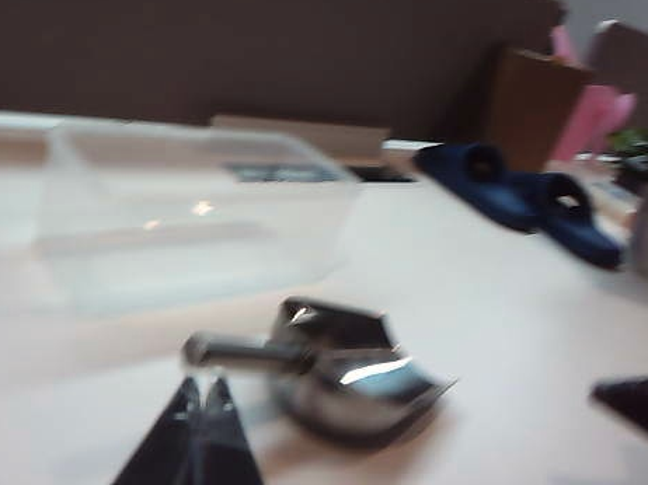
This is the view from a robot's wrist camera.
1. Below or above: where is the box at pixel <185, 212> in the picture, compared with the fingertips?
In the picture, the box at pixel <185, 212> is above the fingertips.
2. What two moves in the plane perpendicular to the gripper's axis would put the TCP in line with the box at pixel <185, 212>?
Move the gripper 5.2 centimetres left and 8.2 centimetres down.
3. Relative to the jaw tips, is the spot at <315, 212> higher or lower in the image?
In the image, the spot at <315, 212> appears higher than the jaw tips.
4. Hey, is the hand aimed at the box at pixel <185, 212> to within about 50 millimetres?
No
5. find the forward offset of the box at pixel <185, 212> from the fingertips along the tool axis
24.6 centimetres more.
